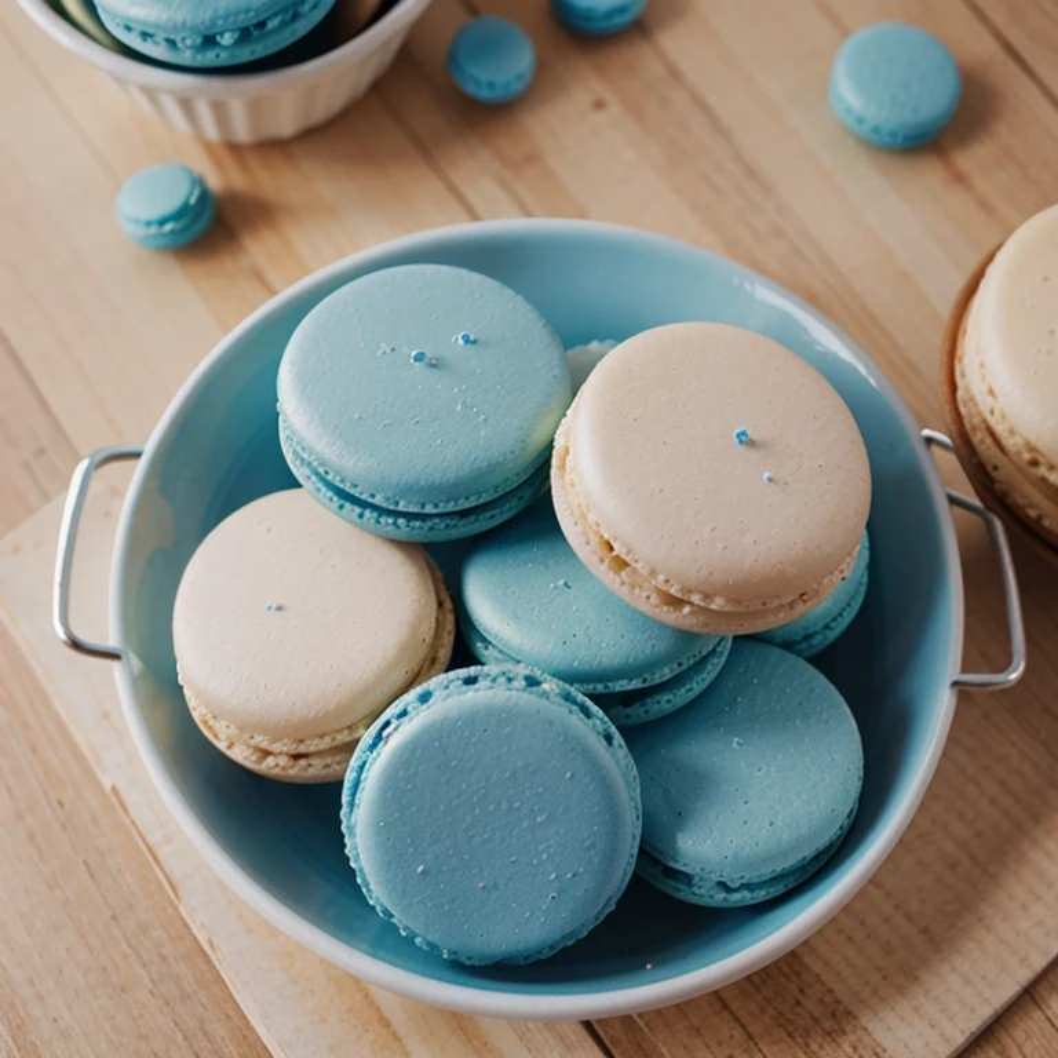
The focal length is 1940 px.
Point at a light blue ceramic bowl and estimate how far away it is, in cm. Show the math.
Pixel: (305, 820)
Endpoints: (119, 641), (959, 613)
Span in pixels = sqrt((959 - 119)**2 + (641 - 613)**2) = 840 px
True span ~ 13.5 cm
Distance from the camera = focal length * true span / span in pixels = 1940 * 13.5 / 840 = 31.2 cm
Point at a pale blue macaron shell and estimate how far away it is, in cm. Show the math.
Pixel: (493, 814)
Endpoints: (361, 740), (623, 889)
Span in pixels = sqrt((623 - 361)**2 + (889 - 740)**2) = 301 px
True span ~ 4.4 cm
Distance from the camera = focal length * true span / span in pixels = 1940 * 4.4 / 301 = 28.4 cm
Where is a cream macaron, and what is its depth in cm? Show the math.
Pixel: (711, 480)
Endpoints: (584, 383), (846, 576)
Span in pixels = sqrt((846 - 584)**2 + (576 - 383)**2) = 325 px
True span ~ 4.8 cm
Distance from the camera = focal length * true span / span in pixels = 1940 * 4.8 / 325 = 28.7 cm
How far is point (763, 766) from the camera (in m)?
0.30
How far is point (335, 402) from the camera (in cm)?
30.0
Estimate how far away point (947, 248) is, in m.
0.37
